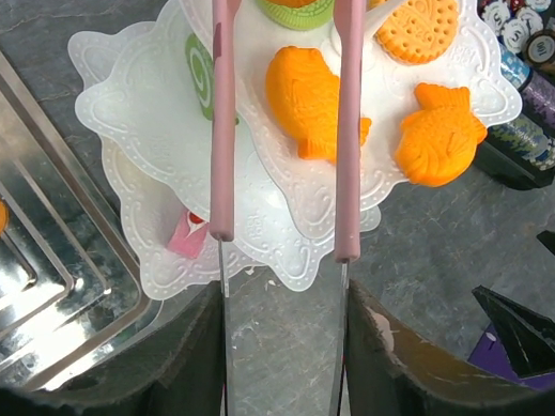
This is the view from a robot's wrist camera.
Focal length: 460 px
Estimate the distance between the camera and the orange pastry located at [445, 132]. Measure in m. 0.210
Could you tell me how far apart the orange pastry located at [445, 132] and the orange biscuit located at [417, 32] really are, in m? 0.052
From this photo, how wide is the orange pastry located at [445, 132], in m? 0.035
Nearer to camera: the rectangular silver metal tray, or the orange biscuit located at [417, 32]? orange biscuit
